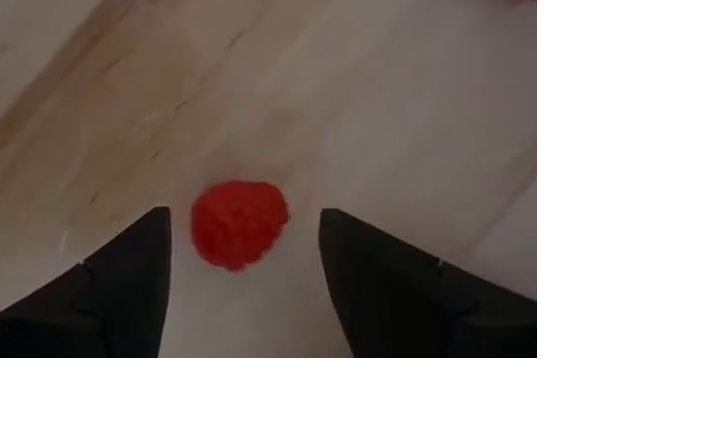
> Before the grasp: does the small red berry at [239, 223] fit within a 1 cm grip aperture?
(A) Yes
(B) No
B
